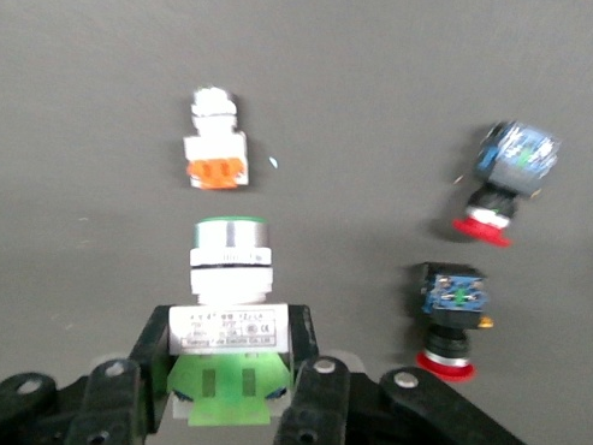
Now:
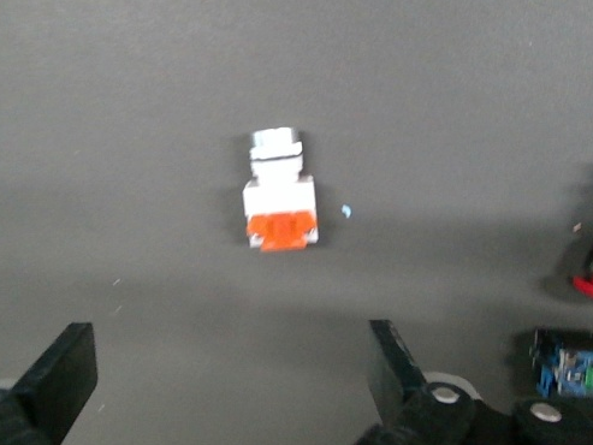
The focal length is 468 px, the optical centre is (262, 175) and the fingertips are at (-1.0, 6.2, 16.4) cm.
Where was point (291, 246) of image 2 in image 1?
[225, 187]
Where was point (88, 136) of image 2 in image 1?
[61, 95]
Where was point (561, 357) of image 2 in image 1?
[437, 281]
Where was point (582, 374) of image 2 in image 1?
[453, 294]
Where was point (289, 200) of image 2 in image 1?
[223, 149]
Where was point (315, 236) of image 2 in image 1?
[245, 180]
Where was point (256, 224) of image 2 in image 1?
[196, 167]
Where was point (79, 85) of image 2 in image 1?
[55, 53]
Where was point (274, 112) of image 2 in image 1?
[215, 79]
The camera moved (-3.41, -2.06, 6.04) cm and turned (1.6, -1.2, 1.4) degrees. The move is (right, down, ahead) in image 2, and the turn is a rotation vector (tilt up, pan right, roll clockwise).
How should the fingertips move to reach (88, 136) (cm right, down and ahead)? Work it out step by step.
In image 1: (61, 95)
Lens distortion: small
Without the rotation = (61, 95) rotated by (-1.6, 1.2, -1.4) degrees = (72, 114)
Shift in y = 114 − 136 = -22 px
Pixels from centre = 114 − 175 = -61 px
Depth = (focal length × move down − pixels from centre × move ahead) ÷ shift = (468 × (-2.06) − (-61) × 6.04) ÷ (-22) = (-964.08 − (-368.44)) ÷ (-22) = -595.64 ÷ (-22) = 27.1 cm
Right of the camera = (x − centre x) × depth ÷ focal length = (88 − 262) × 27.1 ÷ 468 = -10.1 cm
Down from the camera = (y − centre y) × depth ÷ focal length = (136 − 175) × 27.1 ÷ 468 = -2.3 cm
From the fingertips = (right, down, depth) − fingertips = (-10.1, -2.3, 27.1) − (-1.0, 6.2, 16.4) = (-9.1, -8.5, 10.7) cm
Is that point where the fingertips would close? no
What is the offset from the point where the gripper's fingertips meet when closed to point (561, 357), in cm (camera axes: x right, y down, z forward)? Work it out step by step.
In image 1: (437, 281)
Lens distortion: small
Without the rotation = (437, 281) rotated by (-1.6, 1.2, -1.4) degrees = (452, 291)
Shift in x = 452 − 561 = -109 px
Pixels from centre = 452 − 262 = 190 px
Depth = (focal length × move right − pixels from centre × move ahead) ÷ shift = (468 × (-3.41) − 190 × 6.04) ÷ (-109) = (-1595.88 − 1147.6) ÷ (-109) = -2743.48 ÷ (-109) = 25.2 cm
Right of the camera ≈ 16.3 cm
Down from the camera ≈ 9.9 cm
From the fingertips = (right, down, depth) − fingertips = (16.3, 9.9, 25.2) − (-1.0, 6.2, 16.4) = (17.3, 3.7, 8.8) cm
Is that point where the fingertips would close? no
